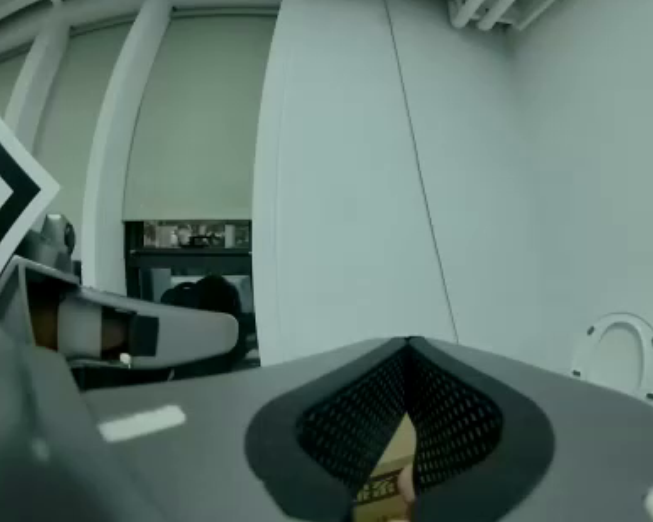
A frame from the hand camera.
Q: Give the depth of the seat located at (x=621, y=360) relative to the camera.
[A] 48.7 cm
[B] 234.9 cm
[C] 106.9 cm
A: [A]
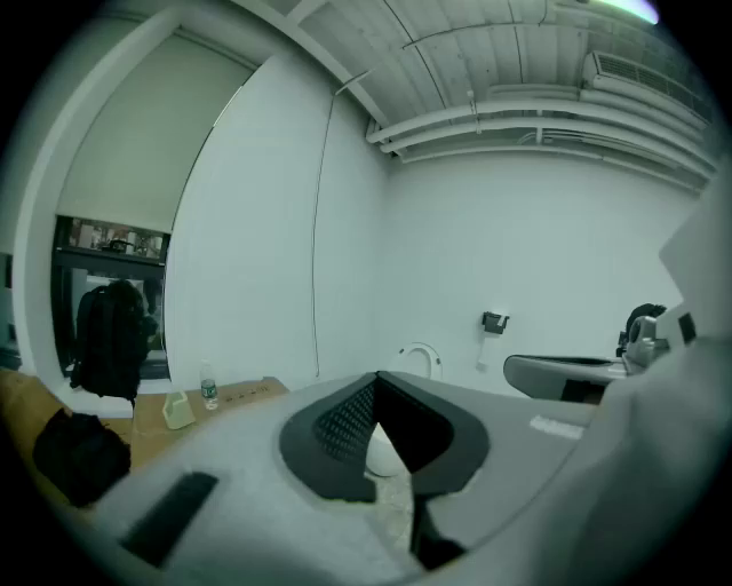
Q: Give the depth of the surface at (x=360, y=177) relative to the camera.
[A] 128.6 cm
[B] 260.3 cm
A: [A]
